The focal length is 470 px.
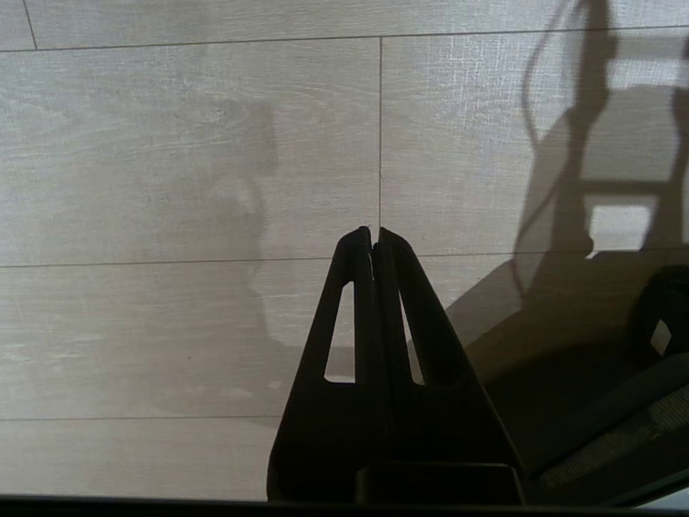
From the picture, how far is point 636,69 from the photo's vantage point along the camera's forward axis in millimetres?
396

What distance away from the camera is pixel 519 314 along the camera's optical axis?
1.606ft

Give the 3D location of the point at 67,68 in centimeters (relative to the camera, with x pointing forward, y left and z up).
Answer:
(38.9, 23.5, 16.1)

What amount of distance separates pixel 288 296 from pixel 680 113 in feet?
1.282

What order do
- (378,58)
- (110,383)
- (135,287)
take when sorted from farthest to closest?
(110,383) > (135,287) > (378,58)

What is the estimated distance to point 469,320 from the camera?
0.492 metres

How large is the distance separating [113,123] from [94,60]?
2.02 inches

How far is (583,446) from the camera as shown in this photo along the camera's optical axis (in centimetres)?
31.1

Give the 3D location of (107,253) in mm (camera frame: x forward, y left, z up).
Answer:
(456, 236, 5)

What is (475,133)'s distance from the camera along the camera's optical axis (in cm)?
41.6

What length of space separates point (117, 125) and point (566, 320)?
478mm

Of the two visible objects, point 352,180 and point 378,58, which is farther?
point 352,180

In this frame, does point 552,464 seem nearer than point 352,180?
Yes

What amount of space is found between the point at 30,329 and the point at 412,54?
0.476m

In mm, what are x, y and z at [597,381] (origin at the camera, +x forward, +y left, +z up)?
(454, -244, -119)

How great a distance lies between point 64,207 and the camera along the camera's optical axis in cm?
43.7

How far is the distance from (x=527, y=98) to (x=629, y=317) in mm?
259

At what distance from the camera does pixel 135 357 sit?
0.505 m

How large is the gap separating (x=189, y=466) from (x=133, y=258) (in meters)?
0.281

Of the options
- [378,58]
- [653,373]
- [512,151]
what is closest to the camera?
[653,373]

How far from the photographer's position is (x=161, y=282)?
470mm

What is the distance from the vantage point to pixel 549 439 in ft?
1.099

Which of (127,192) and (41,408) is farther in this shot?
(41,408)
